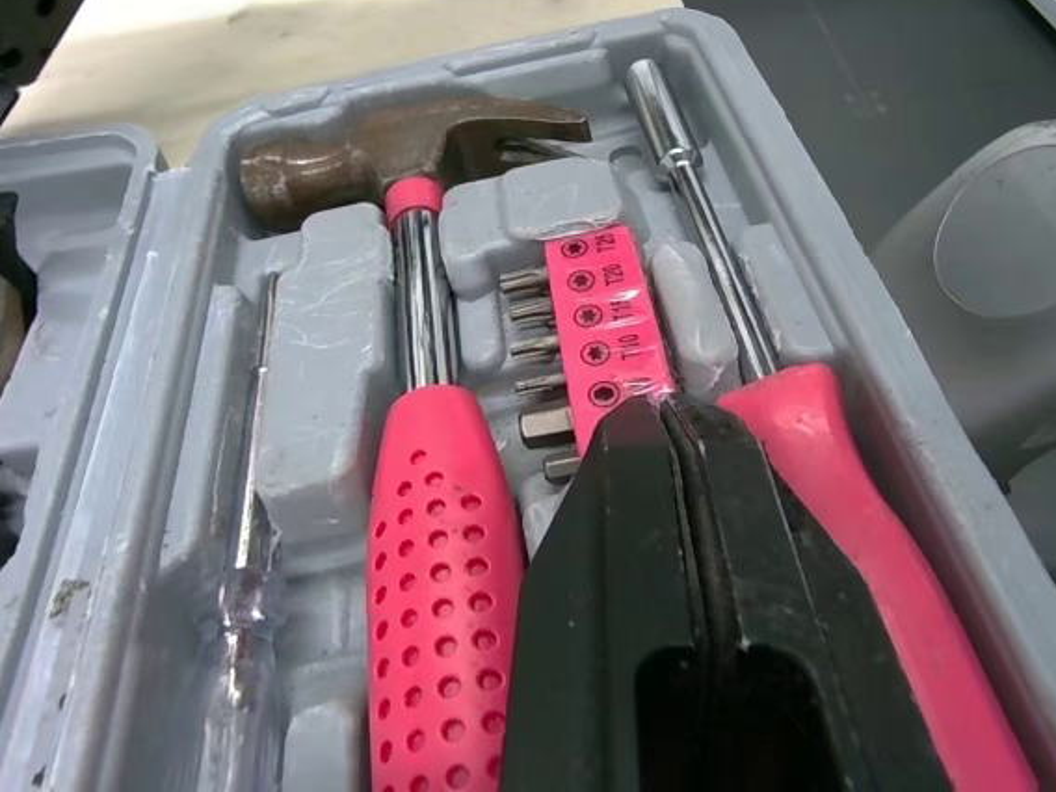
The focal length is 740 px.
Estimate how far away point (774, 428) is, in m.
0.098
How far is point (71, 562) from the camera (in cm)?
9.2
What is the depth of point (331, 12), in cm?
20.4
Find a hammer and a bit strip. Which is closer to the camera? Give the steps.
Hammer: pixel (415, 181), depth ≈ 13.6 cm
Bit strip: pixel (599, 300), depth ≈ 11.2 cm
Comparison: 11.2 < 13.6
Answer: bit strip
